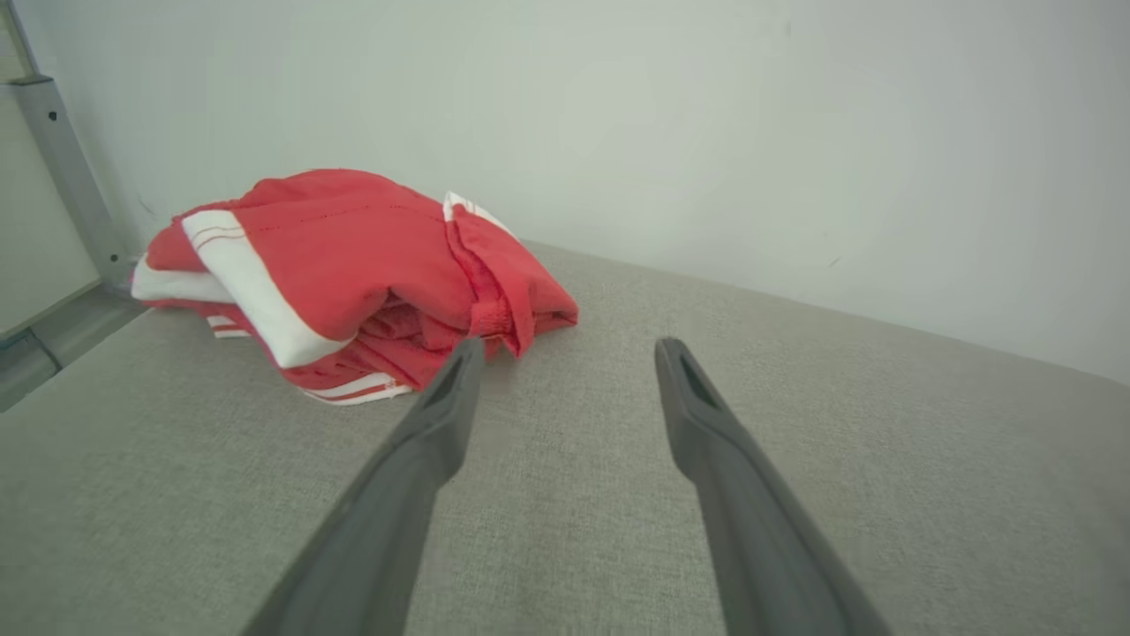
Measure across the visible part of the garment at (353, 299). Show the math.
Actual size: about 12.4 cm
Edges: (303, 390), (413, 191)
Size in the image = sqrt((413 - 303)^2 + (390 - 191)^2) = 227 px
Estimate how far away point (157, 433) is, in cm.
20.5
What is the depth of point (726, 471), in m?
0.07
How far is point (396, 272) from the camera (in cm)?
18.2
